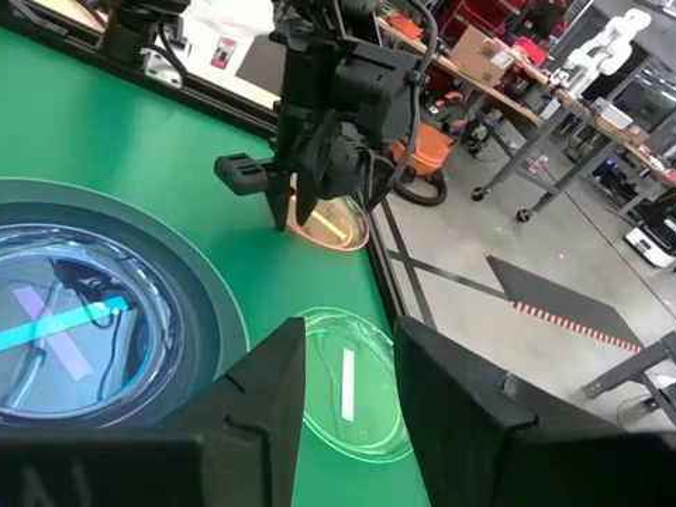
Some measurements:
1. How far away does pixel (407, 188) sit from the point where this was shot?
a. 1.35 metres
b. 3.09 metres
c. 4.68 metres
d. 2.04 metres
b
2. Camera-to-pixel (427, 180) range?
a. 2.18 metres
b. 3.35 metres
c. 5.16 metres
b
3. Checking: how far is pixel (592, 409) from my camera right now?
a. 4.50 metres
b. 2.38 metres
b
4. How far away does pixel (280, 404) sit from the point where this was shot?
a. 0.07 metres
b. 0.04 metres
a
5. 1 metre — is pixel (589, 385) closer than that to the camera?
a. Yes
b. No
b
